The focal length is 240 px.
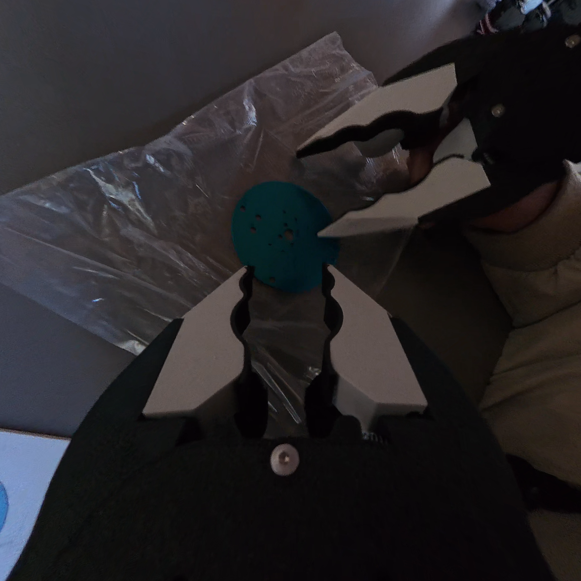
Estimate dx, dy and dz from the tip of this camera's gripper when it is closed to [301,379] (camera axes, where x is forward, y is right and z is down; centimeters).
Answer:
(0.4, 0.7, 7.1)

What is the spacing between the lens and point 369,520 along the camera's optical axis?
42 mm

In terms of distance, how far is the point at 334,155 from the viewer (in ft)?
0.658

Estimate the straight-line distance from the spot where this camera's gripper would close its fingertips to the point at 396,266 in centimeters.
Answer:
10.6

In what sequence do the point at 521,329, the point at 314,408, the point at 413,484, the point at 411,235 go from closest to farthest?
the point at 413,484 < the point at 314,408 < the point at 411,235 < the point at 521,329

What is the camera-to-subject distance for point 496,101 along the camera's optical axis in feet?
0.435

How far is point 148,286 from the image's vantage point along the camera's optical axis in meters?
0.131

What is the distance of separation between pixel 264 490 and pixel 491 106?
7.89 inches

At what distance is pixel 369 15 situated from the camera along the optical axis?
25.2 cm

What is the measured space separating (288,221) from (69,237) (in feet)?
0.398

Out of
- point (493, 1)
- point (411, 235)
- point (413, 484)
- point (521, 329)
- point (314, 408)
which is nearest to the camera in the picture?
point (413, 484)

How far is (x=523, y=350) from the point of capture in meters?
0.231

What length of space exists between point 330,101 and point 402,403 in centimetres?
24.0

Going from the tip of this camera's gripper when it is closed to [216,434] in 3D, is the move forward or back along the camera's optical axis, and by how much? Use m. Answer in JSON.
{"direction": "back", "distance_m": 0.095}

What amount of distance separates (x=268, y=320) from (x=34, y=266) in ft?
0.385

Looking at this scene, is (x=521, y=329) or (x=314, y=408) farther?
(x=521, y=329)

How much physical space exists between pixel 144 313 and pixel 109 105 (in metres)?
0.121

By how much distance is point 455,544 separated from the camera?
0.130 feet

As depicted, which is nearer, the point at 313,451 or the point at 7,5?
the point at 313,451

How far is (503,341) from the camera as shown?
24.9 centimetres

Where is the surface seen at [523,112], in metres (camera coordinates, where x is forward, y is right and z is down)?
(0.129, 0.123, -0.094)

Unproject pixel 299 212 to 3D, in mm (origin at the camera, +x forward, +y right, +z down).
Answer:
(176, 6, -56)

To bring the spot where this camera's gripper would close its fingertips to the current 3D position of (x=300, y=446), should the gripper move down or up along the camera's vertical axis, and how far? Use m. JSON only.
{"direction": "down", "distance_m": 0.048}

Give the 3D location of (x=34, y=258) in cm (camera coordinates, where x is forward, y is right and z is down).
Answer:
(11.5, -12.0, -1.5)

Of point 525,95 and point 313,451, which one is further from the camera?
point 525,95

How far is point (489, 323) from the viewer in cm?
24.5

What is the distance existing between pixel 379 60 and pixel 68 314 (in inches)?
13.29
